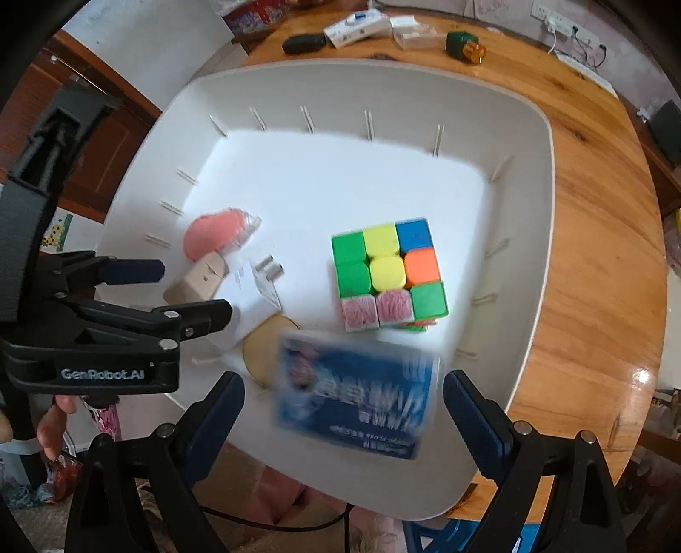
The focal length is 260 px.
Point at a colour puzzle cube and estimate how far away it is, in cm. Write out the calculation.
Position in the image: (386, 266)
Opposite edges: (378, 225), (398, 326)
Size in pixels = sqrt((398 - 378)**2 + (326 - 225)**2) = 103 px
Actual size ~ 5.4 cm
Depth = focal length * actual size / size in pixels = 260 * 5.4 / 103 = 13.6 cm
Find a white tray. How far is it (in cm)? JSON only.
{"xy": [324, 183], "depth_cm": 20.2}
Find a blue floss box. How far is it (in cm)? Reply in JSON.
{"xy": [362, 394], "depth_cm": 14.0}
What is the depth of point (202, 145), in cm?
21.6
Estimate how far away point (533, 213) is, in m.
0.108
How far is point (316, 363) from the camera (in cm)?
14.3
